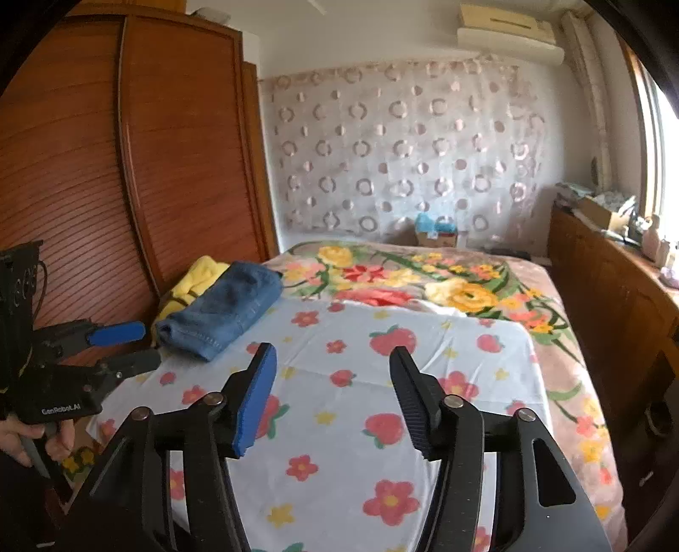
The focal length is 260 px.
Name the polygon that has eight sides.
An octagon
Along the viewing direction, how far away is the surface at 212,218, in feet?
3.6
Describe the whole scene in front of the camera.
A bedroom holds a bed covered with flower-patterned fabrics, with folded blue and yellow cloth items lying on its left side. A reddish-brown wooden wardrobe stands on the left, and a wooden cabinet with assorted items on top runs along the window side on the right. Black gripper jaws fill the foreground, and a hand holds another black gripper device at the left edge.
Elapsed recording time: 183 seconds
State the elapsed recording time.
183 seconds
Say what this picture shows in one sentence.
It shows a bedroom with a flower-patterned bed, seen from behind a black gripper, with a second hand-held gripper at the left.
